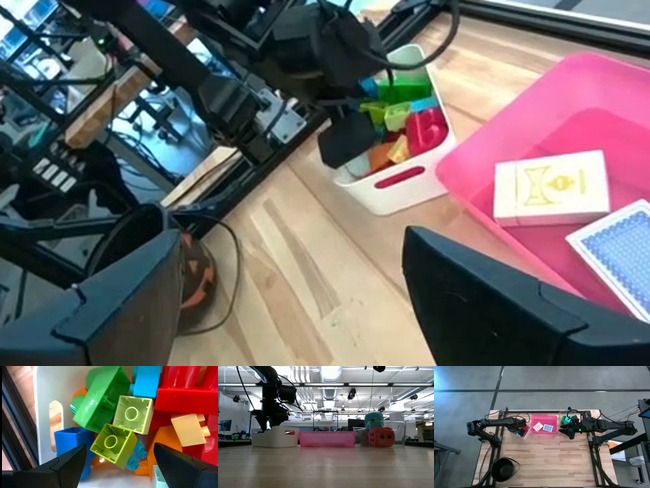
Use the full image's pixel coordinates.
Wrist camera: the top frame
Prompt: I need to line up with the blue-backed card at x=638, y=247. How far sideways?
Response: right by 0.286 meters

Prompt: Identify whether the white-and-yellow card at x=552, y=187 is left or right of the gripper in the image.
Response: right

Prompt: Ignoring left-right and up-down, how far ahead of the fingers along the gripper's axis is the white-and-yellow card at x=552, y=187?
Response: 0.286 meters

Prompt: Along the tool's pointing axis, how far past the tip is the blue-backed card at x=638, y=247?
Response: 0.206 meters

